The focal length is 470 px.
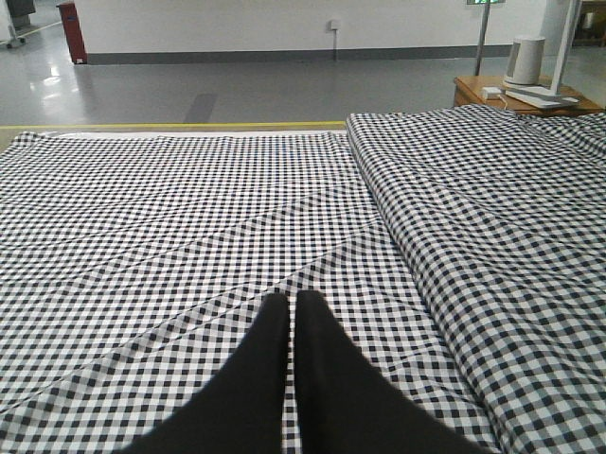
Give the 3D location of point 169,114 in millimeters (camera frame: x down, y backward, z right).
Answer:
(-680, -3381, -897)

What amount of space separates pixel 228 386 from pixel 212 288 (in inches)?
30.18

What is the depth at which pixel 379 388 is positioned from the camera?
0.247 ft

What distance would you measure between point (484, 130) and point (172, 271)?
86.7 centimetres

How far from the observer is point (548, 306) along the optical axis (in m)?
0.630

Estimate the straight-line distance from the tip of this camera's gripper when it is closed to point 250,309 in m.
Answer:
0.663

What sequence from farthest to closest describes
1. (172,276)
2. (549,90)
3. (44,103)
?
(44,103) → (549,90) → (172,276)

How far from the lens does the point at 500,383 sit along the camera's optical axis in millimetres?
558

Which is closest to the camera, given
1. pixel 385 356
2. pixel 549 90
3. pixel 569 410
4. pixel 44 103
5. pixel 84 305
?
pixel 569 410

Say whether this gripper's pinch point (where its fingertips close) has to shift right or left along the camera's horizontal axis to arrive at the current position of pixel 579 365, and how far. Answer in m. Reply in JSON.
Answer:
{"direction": "right", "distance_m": 0.339}

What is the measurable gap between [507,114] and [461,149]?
0.293 metres

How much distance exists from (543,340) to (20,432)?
0.654 m

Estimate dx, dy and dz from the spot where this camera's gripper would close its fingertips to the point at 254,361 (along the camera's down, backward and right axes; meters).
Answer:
(-0.003, 0.038, -0.007)

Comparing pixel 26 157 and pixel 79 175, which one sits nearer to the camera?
pixel 79 175

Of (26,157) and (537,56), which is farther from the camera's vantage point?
(537,56)

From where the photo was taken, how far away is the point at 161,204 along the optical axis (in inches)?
43.23

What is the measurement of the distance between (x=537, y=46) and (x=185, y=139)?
1382 mm

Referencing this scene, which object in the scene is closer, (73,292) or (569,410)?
(569,410)

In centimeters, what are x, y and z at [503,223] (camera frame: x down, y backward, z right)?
(2.7, -82.7, 37.0)

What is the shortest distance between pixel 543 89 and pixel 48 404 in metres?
1.874

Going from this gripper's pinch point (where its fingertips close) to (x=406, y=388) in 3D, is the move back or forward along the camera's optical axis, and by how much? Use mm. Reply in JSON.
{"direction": "forward", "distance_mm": 508}

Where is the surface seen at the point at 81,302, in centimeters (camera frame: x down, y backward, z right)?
(16.0, -79.7, -36.0)

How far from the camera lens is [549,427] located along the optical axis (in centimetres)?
49.5

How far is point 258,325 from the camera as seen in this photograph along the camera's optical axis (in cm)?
9.4

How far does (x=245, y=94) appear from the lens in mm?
3785

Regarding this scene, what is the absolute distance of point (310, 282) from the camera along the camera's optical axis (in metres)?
0.834

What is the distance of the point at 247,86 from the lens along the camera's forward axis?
13.061ft
